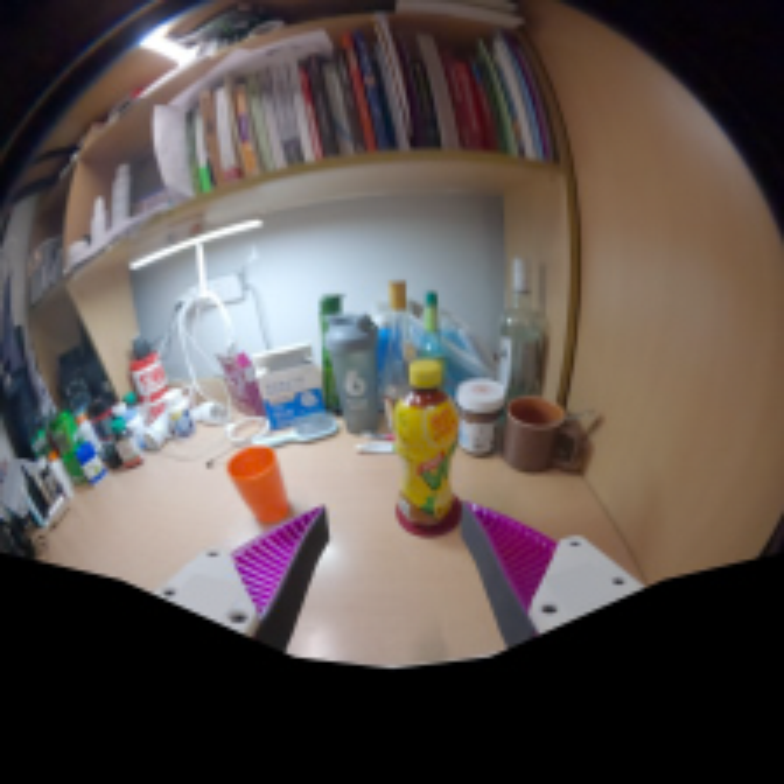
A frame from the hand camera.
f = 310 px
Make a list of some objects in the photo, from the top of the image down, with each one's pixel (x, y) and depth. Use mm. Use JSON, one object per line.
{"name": "green bottle", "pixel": [330, 306], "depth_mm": 559}
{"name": "clear glass bottle", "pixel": [523, 327], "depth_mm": 479}
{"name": "gray shaker bottle", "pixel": [351, 337], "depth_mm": 493}
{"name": "yellow bottle", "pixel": [425, 421], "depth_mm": 290}
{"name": "brown mug", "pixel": [540, 435], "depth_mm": 405}
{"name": "orange plastic cup", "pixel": [253, 470], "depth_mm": 405}

